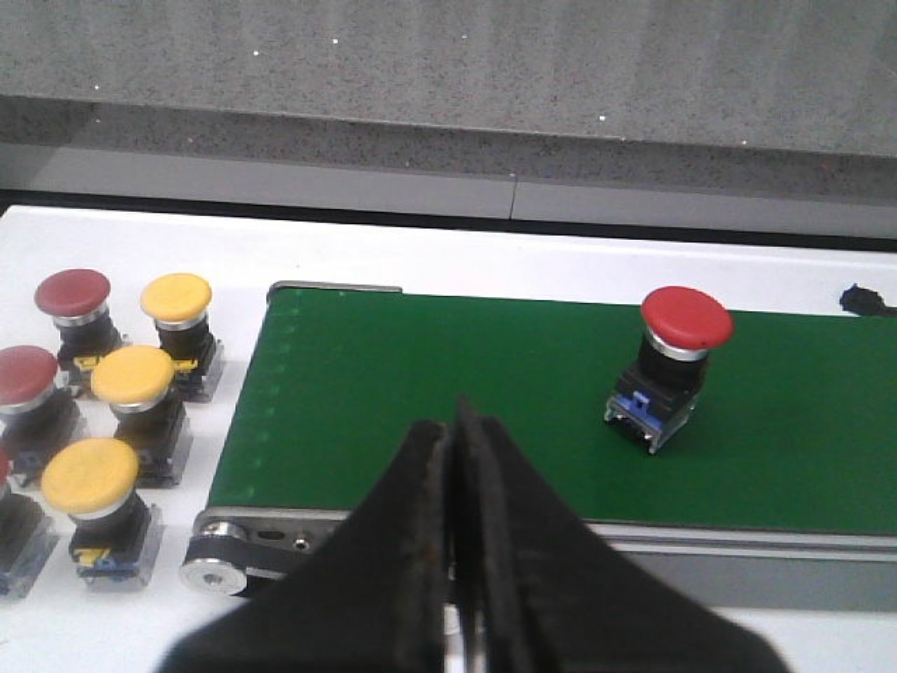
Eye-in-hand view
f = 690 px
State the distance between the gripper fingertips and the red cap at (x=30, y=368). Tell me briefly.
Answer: approx 31.2 centimetres
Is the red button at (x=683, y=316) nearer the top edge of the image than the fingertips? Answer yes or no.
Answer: Yes.
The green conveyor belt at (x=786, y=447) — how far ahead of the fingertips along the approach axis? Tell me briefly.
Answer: About 20.1 centimetres, forward only.
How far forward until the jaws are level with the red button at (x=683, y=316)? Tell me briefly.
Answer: Approx. 19.5 centimetres.
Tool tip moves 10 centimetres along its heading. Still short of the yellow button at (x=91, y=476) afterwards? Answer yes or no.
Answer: Yes.
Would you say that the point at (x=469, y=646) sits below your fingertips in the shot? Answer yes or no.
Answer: Yes.
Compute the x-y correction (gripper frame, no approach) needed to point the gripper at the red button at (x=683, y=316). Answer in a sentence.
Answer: It's 10.9 centimetres to the right and 4.2 centimetres down in the gripper's frame.
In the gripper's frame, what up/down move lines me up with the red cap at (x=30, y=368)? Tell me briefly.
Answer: Move the gripper 7.8 centimetres down.
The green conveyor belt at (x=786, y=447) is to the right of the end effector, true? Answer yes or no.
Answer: Yes.
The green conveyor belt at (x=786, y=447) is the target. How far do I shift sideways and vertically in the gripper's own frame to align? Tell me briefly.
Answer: Shift 17.1 centimetres to the right and 11.5 centimetres down.
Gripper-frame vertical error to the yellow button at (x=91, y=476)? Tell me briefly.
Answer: Move 10.3 centimetres down.
